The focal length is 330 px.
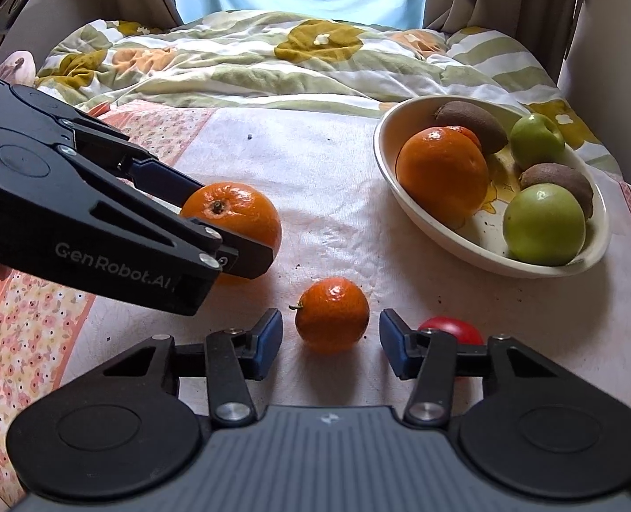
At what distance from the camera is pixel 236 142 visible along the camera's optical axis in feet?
0.90

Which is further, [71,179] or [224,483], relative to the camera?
[71,179]

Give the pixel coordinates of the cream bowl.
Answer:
[412,214]

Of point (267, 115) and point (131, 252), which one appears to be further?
point (267, 115)

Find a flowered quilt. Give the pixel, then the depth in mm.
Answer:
(280,68), 724 mm

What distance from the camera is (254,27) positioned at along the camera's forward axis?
2.938ft

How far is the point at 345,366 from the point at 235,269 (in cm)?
7.5

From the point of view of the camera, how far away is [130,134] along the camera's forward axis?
296 mm

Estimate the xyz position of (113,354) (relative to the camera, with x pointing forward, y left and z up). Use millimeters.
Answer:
(162, 119, -59)

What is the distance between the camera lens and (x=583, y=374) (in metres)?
0.14

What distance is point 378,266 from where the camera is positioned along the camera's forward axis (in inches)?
7.79

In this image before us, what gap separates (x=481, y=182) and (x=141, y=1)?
1660 millimetres

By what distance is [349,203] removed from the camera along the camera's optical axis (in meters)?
0.23

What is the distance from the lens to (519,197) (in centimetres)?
17.4

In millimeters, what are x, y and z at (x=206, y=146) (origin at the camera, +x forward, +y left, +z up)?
(274, 99, 98)

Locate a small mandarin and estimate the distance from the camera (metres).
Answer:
(333, 313), 0.133 metres

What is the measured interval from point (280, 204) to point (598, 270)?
255mm

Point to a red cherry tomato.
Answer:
(452, 329)

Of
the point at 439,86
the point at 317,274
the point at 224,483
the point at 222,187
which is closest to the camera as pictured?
the point at 224,483

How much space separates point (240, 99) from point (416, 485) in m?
0.78

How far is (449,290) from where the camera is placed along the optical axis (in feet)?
0.61
